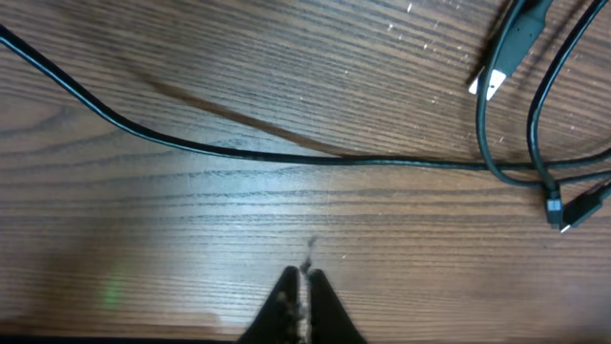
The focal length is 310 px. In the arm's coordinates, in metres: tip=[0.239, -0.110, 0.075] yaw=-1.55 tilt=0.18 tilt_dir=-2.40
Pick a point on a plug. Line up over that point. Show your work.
Plug: pixel (527, 28)
Spot straight below the gripper: (286, 146)
Gap right in the picture ≈ 0.108 m
Gap up in the picture ≈ 0.060 m
Picture right, in the arm's axes = (cos(yaw), sin(yaw)) = (cos(-1.55), sin(-1.55)) = (0.021, -1.000)
Picture up, in the arm's axes = (-sin(yaw), cos(yaw)) = (1.000, 0.021)
Move = gap right × picture right + gap up × picture up = 0.108 × (0.021, -1.000) + 0.060 × (1.000, 0.021) = (0.062, -0.107) m
Target = tip + move = (0.239, -0.110) + (0.062, -0.107) = (0.301, -0.217) m
Distance to move = √(0.062² + (-0.107)²) = 0.124 m
Lined up before the move (within 0.02 m)? 0.124 ≥ 0.02, so no
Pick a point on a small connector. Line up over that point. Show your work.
Small connector: pixel (584, 205)
Spot straight below the gripper: (286, 146)
Gap right in the picture ≈ 0.201 m
Gap up in the picture ≈ -0.051 m
Picture right, in the arm's axes = (cos(yaw), sin(yaw)) = (cos(-1.55), sin(-1.55)) = (0.021, -1.000)
Picture up, in the arm's axes = (-sin(yaw), cos(yaw)) = (1.000, 0.021)
Move = gap right × picture right + gap up × picture up = 0.201 × (0.021, -1.000) + (-0.051) × (1.000, 0.021) = (-0.047, -0.202) m
Target = tip + move = (0.239, -0.110) + (-0.047, -0.202) = (0.192, -0.312) m
Distance to move = √((-0.047)² + (-0.202)²) = 0.207 m
Lined up before the move (within 0.02 m)? 0.207 ≥ 0.02, so no
